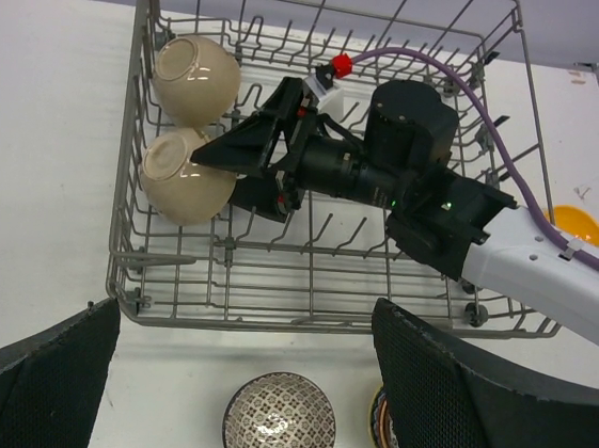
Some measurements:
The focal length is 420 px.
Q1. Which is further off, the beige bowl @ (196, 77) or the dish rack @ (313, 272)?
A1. dish rack

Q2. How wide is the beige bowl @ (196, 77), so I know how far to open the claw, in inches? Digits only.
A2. 3.9

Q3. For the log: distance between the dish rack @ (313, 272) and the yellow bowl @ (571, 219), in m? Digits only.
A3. 0.425

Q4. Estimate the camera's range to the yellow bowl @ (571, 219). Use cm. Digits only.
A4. 64.0

